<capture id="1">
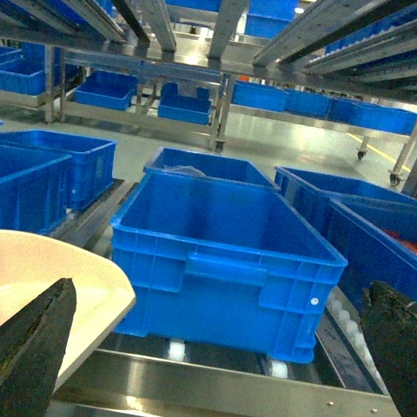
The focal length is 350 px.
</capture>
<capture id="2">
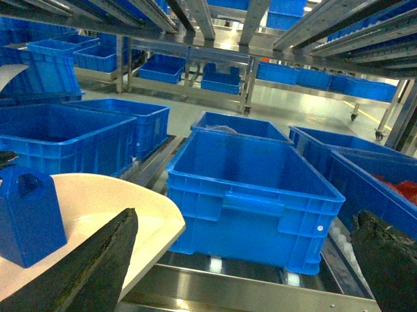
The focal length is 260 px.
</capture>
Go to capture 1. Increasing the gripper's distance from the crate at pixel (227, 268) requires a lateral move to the left.
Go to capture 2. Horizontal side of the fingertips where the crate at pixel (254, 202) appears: right
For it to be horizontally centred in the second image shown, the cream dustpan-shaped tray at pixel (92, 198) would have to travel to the right.
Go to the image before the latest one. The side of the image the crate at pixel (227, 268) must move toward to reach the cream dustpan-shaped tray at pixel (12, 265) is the left.
